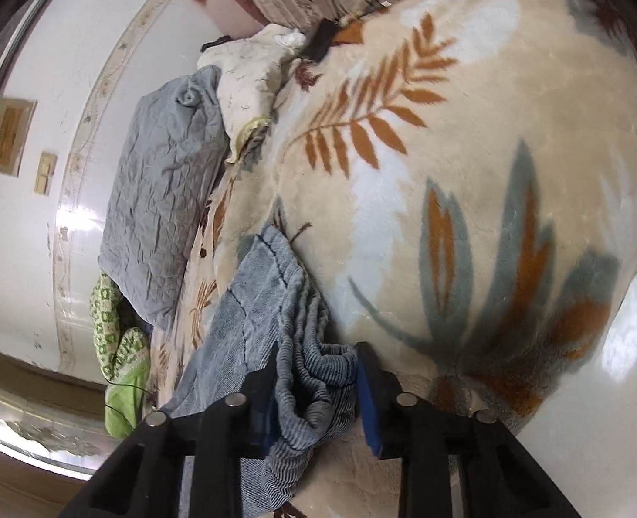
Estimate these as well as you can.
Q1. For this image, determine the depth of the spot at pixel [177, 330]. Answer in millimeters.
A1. 523 millimeters.

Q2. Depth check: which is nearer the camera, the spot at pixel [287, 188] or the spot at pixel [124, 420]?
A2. The spot at pixel [287, 188].

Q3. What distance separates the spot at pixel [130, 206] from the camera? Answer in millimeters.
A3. 547 millimeters.

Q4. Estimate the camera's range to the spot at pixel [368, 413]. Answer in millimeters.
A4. 78 millimeters.

